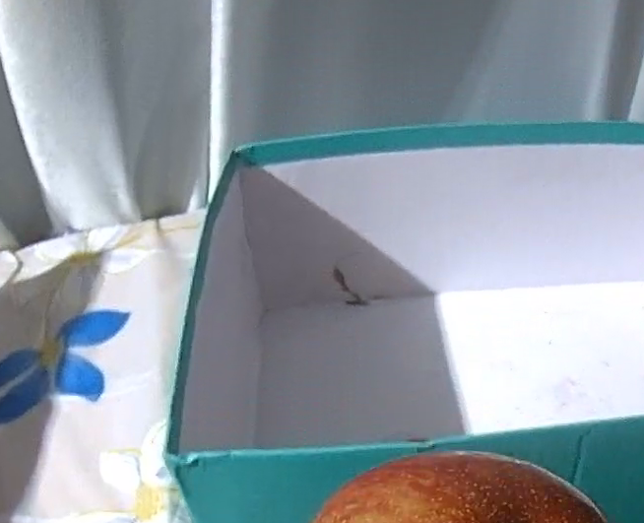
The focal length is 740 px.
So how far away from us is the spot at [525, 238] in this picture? 0.411 metres.
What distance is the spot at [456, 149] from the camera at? 0.380 metres.
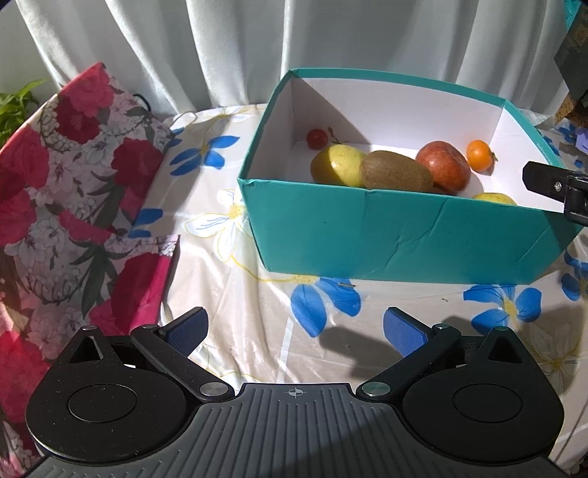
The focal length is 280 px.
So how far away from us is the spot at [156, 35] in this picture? 0.313 metres.
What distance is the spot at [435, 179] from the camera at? 0.254 metres.
